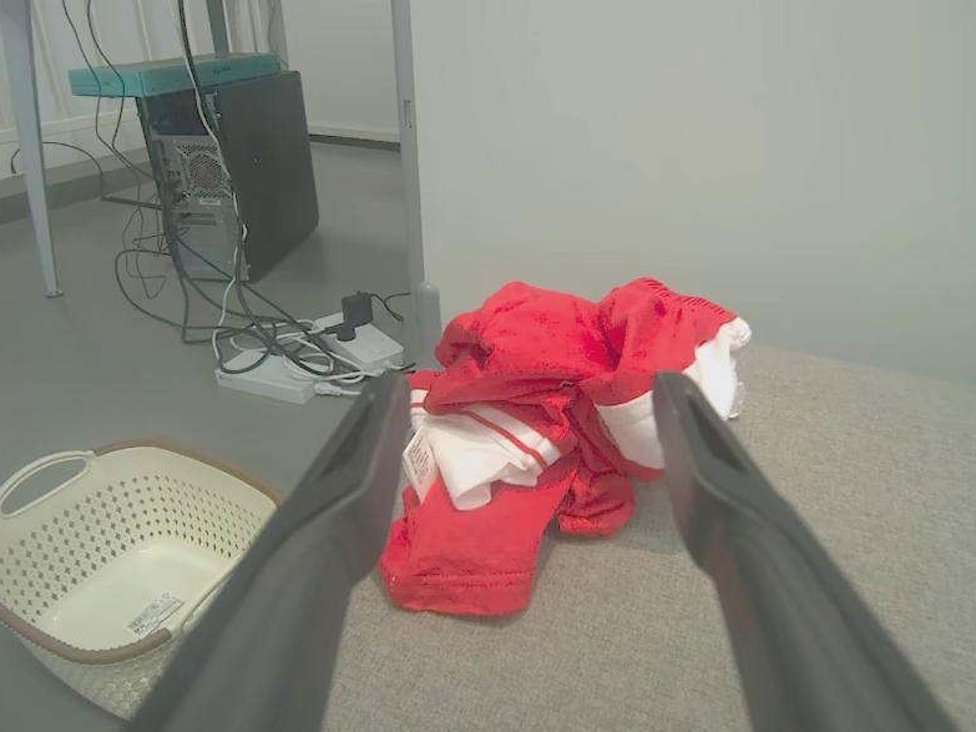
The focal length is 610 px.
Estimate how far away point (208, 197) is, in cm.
142.9
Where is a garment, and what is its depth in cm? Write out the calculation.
Location: (532, 410)
Opposite edges: (443, 335), (628, 519)
Apparent size = √((628 − 443)² + (519 − 335)²) = 261 px
Actual size ≈ 14.0 cm
Distance from the camera = focal length × actual size ÷ apparent size = 610 × 14.0 ÷ 261 = 32.7 cm
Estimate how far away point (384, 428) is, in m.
0.092
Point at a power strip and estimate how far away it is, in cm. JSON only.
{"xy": [372, 348], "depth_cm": 125.0}
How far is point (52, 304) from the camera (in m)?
1.527
